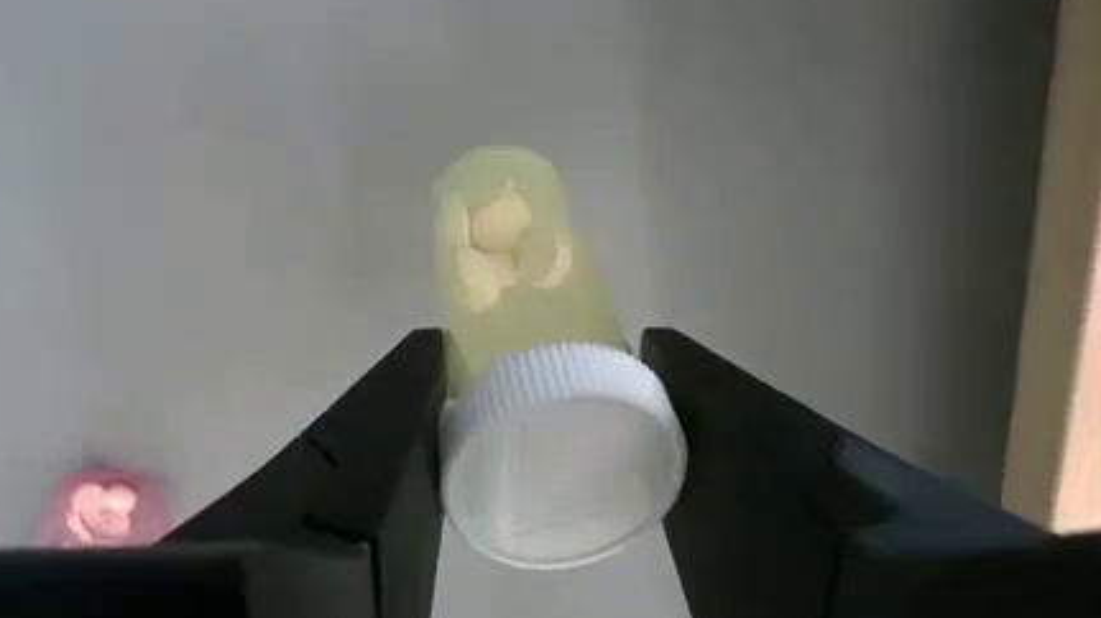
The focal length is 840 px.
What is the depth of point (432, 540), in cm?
8.8
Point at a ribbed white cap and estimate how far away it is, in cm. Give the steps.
Pixel: (560, 432)
Endpoints: (443, 457), (685, 457)
Size in the image = 685 − 443 = 242 px
Physical size ≈ 2.6 cm
Depth = focal length × physical size ÷ size in the image = 840 × 2.6 ÷ 242 = 9.0 cm
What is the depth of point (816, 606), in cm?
6.7
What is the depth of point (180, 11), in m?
0.14
